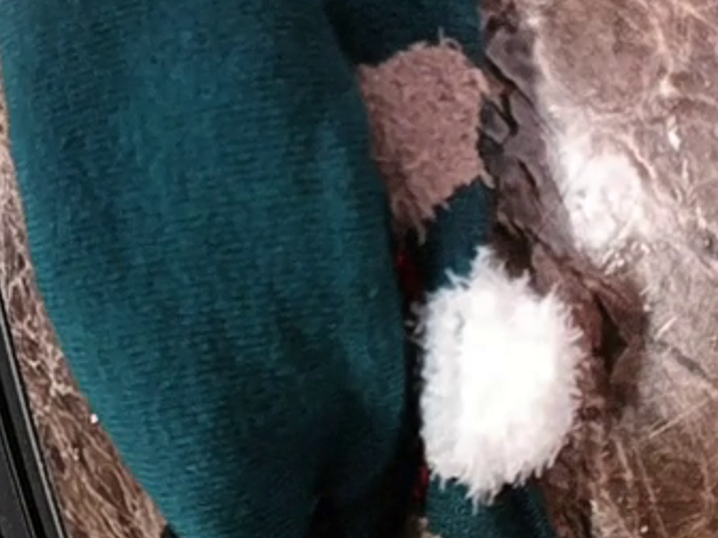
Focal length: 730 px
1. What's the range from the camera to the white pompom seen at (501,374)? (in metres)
0.067 m or so.
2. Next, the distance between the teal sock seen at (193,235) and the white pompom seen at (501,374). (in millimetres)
It comes to 31 mm.
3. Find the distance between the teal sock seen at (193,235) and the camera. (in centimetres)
The depth is 6.3 cm.
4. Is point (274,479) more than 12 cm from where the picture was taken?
No.
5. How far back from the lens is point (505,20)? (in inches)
3.0 in.
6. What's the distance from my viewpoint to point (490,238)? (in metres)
About 0.070 m from the camera.
